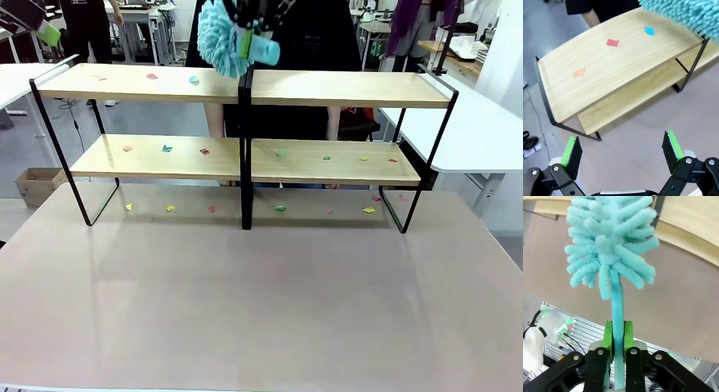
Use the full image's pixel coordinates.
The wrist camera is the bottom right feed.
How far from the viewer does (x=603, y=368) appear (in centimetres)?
8.3

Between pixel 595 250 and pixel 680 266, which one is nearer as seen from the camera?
pixel 595 250

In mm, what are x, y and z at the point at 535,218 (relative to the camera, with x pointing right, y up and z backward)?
(-417, 374, -570)

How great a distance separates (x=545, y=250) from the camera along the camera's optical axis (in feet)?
1.977

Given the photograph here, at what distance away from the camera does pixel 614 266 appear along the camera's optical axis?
0.104 m

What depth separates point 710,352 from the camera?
1.970 feet

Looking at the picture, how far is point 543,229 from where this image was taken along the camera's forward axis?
0.579m

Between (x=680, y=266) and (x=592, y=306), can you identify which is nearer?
(x=680, y=266)

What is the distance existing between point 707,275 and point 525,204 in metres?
2.135

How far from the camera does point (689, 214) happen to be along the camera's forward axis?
19.7 cm

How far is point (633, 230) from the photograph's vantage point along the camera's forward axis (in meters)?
0.100

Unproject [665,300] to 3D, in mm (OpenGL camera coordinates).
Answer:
(179, -25, -577)

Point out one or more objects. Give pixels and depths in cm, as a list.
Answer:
- fluffy duster (608,245): 9.7 cm

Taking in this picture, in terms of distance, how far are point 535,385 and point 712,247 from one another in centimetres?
46.8

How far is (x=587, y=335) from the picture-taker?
833 mm

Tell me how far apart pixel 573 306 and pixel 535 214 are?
49.8cm

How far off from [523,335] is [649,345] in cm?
68.5

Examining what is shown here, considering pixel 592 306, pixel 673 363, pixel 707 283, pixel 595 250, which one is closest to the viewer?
pixel 673 363
